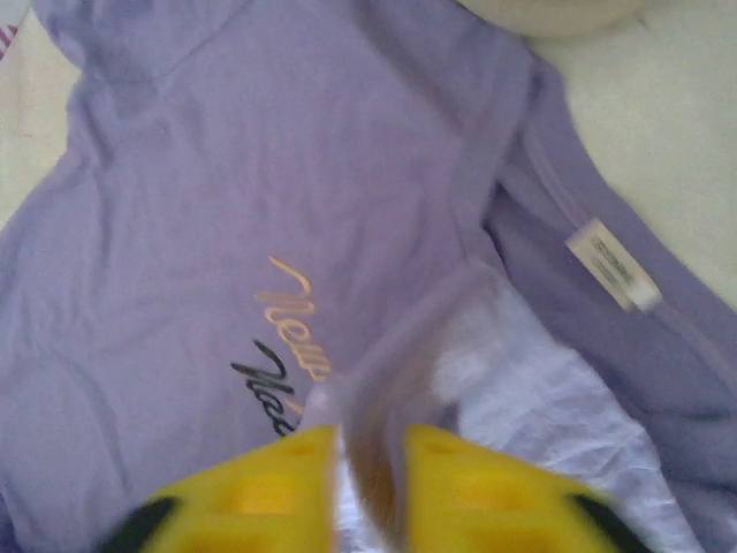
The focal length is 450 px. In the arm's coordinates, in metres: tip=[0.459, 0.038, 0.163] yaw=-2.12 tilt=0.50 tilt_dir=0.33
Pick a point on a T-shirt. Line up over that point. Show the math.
T-shirt: pixel (206, 174)
Spot straight below the gripper: (483, 307)
Offset right in the picture ≈ -0.169 m
Offset up in the picture ≈ 0.073 m
Picture right, in the arm's axes = (cos(yaw), sin(yaw)) = (cos(-2.12), sin(-2.12)) = (-0.522, -0.853)
Picture up, in the arm's axes = (-sin(yaw), cos(yaw)) = (0.853, -0.522)
Move = offset right · picture right + offset up · picture up = -0.169 · (-0.522, -0.853) + 0.073 · (0.853, -0.522) = (0.150, 0.106) m
New position = tip + move = (0.459, 0.038) + (0.150, 0.106) = (0.609, 0.144) m
Length of the move = √(0.150² + 0.106²) = 0.184 m
Lined up before moving (within 0.02 m)? 0.184 ≥ 0.02, so no
